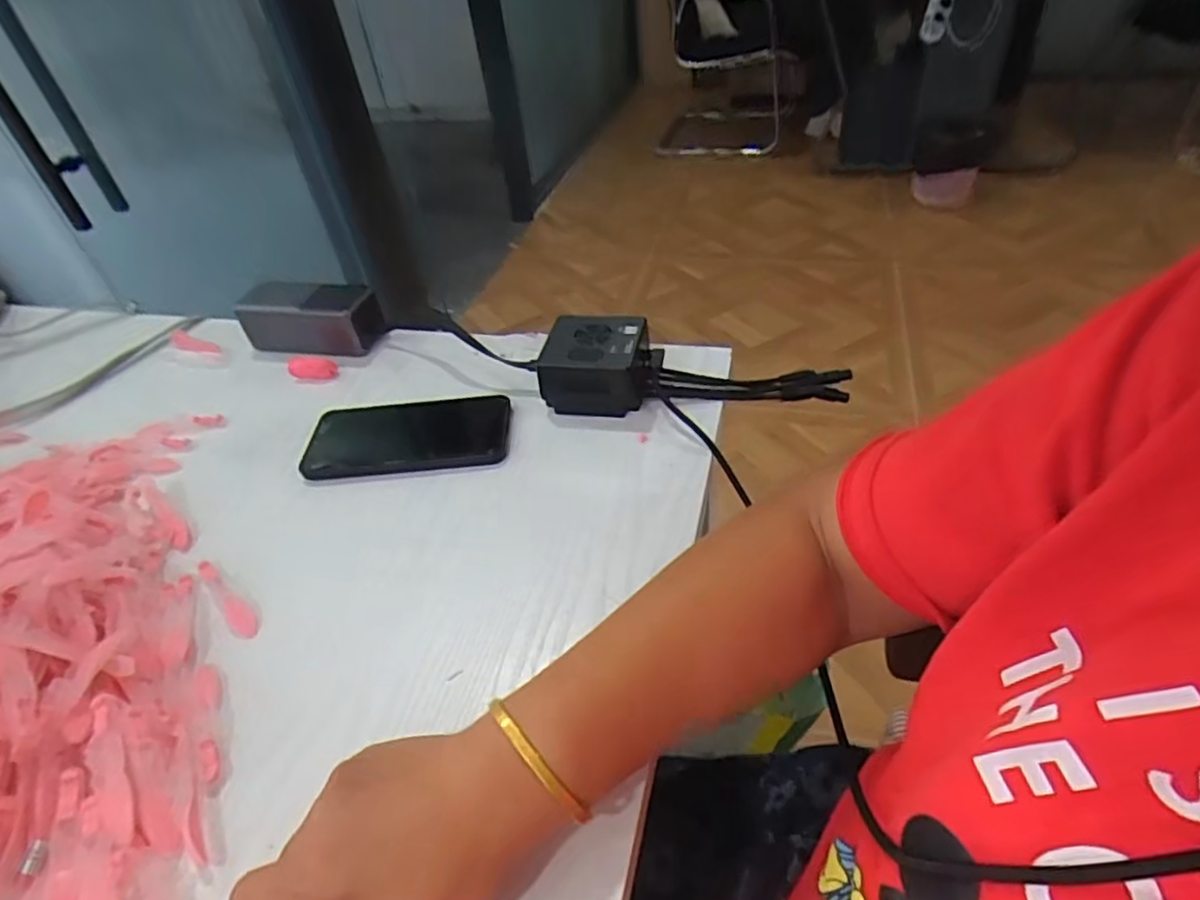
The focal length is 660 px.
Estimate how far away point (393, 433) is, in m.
0.531
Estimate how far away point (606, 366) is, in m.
0.514
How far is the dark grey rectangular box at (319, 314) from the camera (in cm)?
65.8
